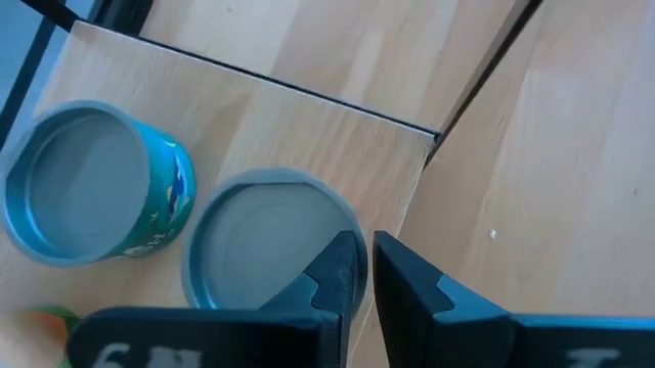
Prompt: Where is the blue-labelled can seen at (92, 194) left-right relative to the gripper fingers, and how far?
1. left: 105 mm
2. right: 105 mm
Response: 1

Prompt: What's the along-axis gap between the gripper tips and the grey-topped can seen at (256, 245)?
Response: 17 mm.

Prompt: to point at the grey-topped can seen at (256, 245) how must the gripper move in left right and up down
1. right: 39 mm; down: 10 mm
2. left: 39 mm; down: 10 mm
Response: 2

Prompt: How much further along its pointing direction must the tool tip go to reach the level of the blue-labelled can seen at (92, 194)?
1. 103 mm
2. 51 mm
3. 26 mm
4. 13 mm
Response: 3

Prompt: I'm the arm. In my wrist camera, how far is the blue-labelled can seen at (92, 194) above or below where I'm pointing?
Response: Up: 8 mm.

